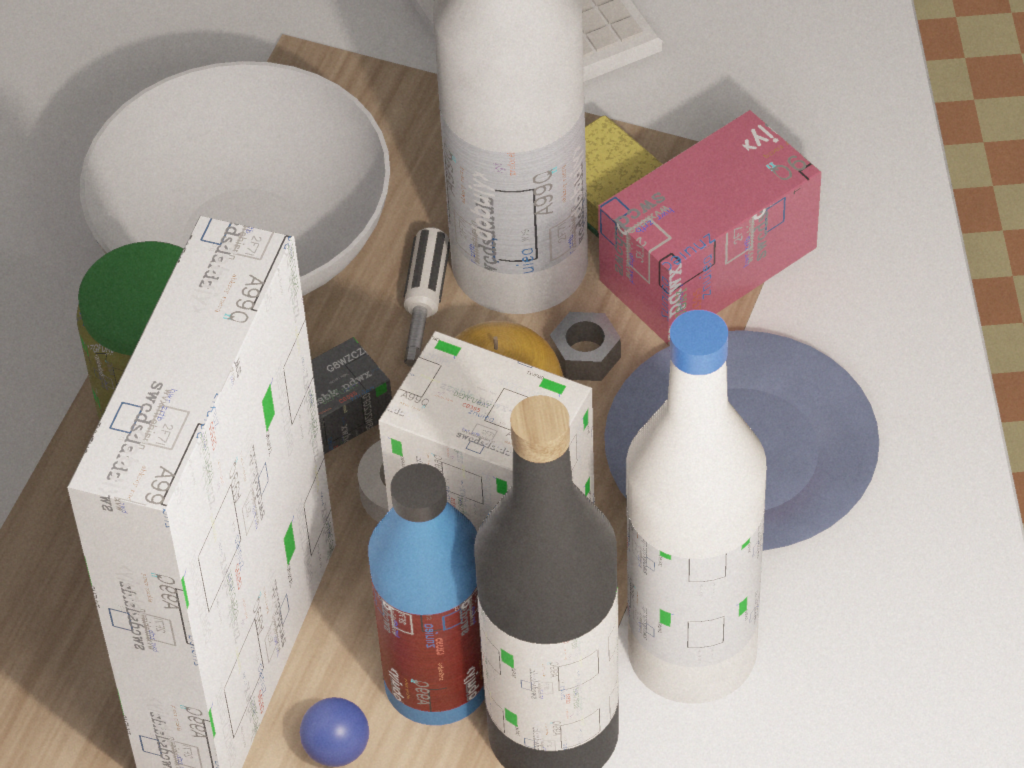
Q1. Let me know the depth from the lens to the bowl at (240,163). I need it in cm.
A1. 212 cm

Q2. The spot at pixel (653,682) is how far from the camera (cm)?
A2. 187 cm

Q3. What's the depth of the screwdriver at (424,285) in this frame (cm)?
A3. 204 cm

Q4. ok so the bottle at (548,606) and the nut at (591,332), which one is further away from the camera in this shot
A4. the nut

